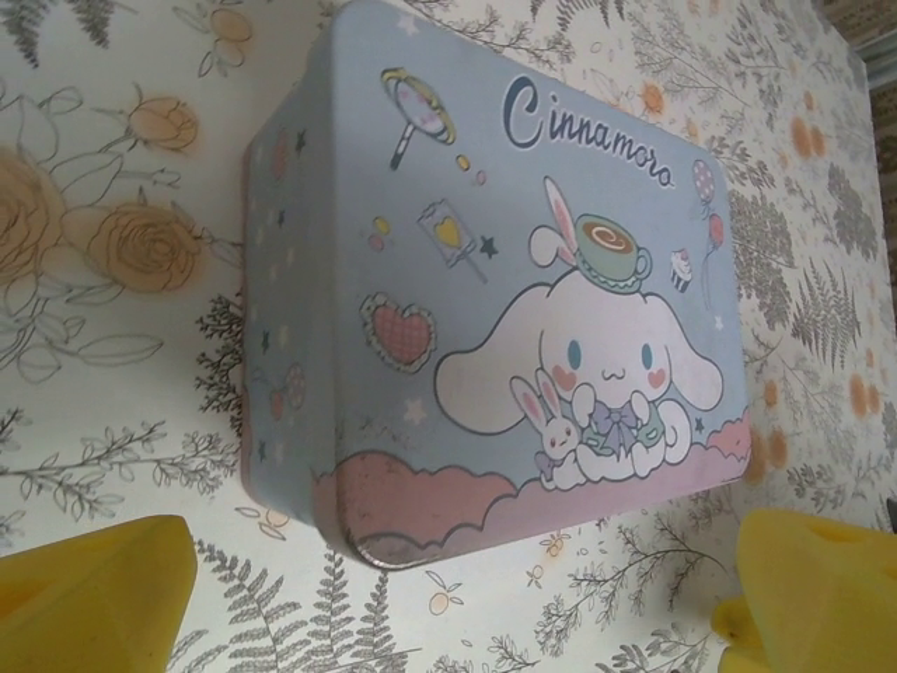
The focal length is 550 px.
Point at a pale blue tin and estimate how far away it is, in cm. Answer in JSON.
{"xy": [491, 281], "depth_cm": 13.7}
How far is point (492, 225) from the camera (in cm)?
13.9
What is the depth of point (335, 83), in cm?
11.8
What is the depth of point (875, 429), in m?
0.507
